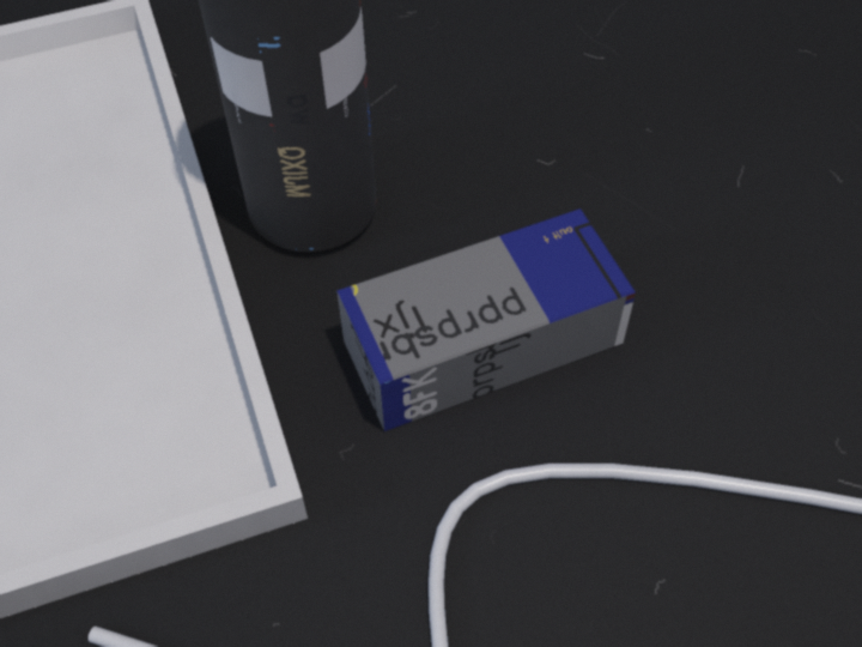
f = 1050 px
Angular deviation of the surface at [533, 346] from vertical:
0 degrees
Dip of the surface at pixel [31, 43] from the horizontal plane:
90 degrees
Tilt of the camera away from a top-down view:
35 degrees
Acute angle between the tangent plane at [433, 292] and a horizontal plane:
0 degrees
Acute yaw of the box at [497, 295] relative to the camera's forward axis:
68 degrees
